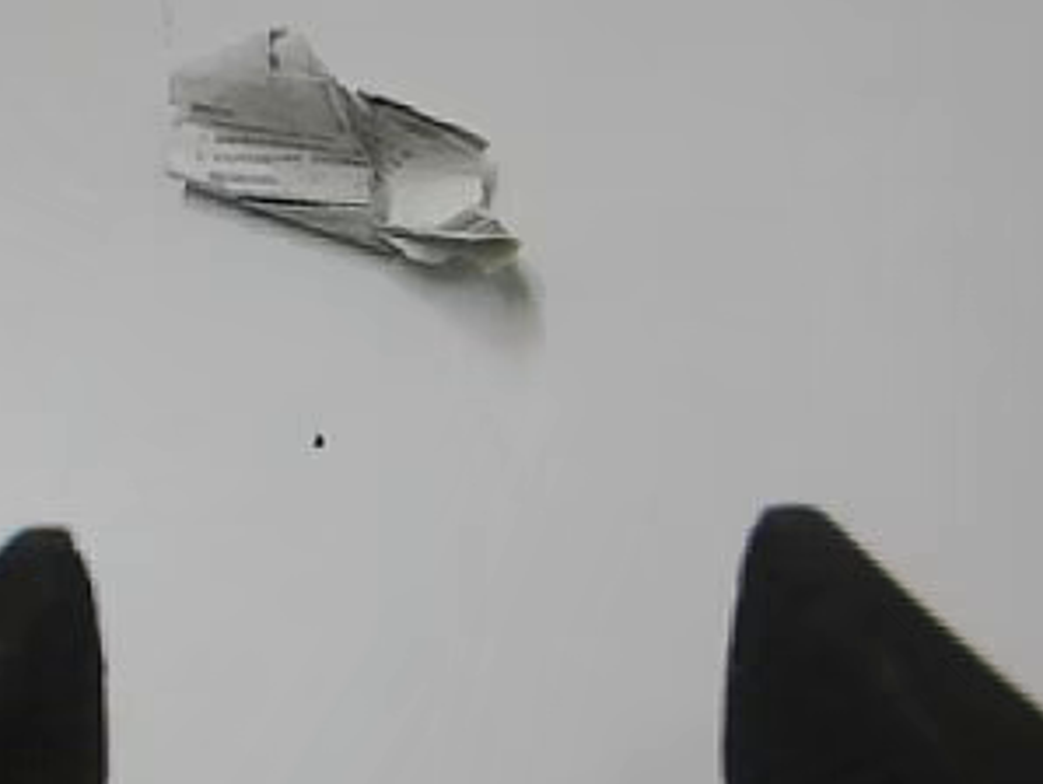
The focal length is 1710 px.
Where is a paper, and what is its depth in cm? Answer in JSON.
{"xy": [337, 162], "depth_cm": 39.3}
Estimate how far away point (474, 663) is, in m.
0.338
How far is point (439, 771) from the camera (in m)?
0.327
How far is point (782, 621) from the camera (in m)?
0.106
